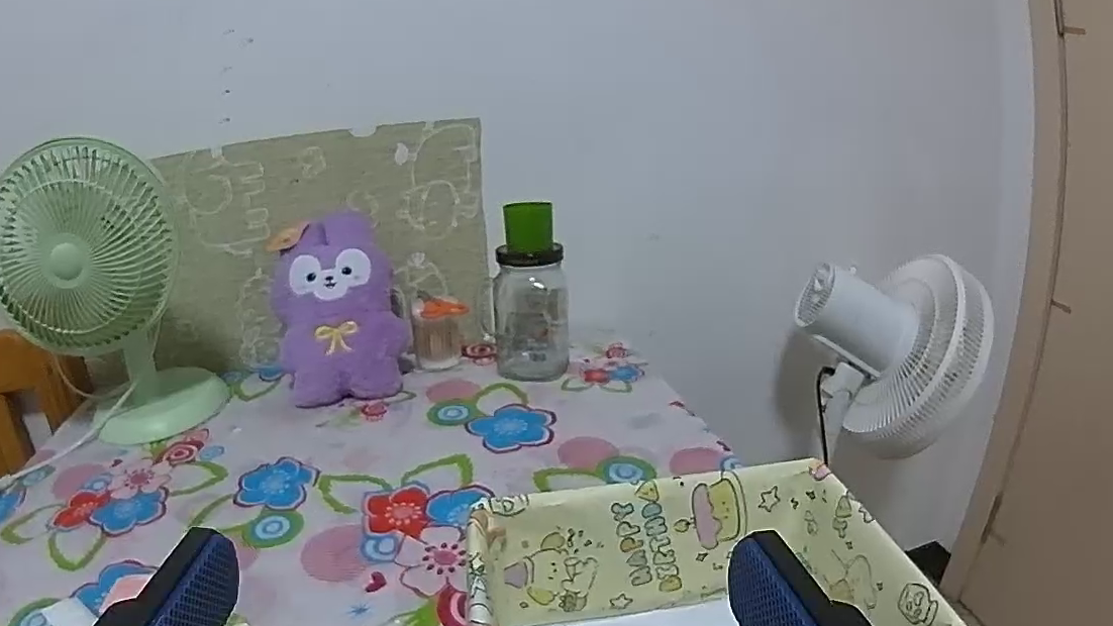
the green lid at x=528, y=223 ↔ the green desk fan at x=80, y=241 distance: 0.441 metres
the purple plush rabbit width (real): 0.126 metres
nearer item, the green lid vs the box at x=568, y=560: the box
